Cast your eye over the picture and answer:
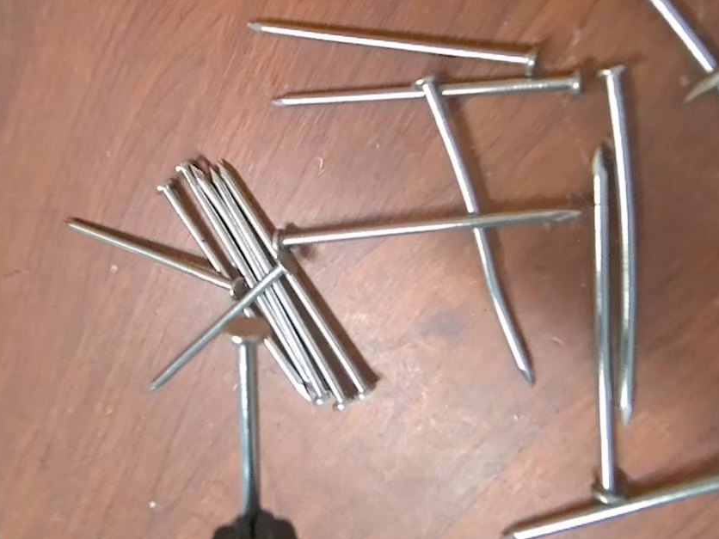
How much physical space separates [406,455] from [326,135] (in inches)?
3.27

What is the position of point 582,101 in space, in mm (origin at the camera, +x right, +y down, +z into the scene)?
(46, -34, 133)

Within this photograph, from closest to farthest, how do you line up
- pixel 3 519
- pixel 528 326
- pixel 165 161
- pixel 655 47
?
pixel 655 47 < pixel 528 326 < pixel 165 161 < pixel 3 519

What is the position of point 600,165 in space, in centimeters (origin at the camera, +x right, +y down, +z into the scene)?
(4.9, -2.1, 13.3)

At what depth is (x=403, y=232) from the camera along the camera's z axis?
0.479 ft

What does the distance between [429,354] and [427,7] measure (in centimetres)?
8.0

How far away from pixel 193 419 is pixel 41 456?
0.263 feet

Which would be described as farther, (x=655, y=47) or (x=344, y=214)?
(x=344, y=214)

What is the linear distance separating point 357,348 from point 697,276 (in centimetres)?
7.7

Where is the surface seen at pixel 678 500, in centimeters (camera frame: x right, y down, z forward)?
(6.7, 4.6, 14.4)

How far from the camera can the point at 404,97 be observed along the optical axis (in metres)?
0.140

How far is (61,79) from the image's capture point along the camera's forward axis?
17.4 cm

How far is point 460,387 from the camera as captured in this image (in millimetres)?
156

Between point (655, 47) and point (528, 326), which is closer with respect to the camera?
point (655, 47)

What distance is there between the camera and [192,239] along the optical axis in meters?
0.171

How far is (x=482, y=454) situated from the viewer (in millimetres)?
158

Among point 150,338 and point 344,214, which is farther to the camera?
point 150,338

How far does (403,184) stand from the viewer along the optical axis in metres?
0.148

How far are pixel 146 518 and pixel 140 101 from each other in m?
0.136

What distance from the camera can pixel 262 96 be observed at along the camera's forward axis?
15.4 centimetres

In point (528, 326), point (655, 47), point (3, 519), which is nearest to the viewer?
point (655, 47)

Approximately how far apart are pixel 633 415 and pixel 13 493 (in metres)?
0.225

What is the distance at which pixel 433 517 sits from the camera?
0.166m
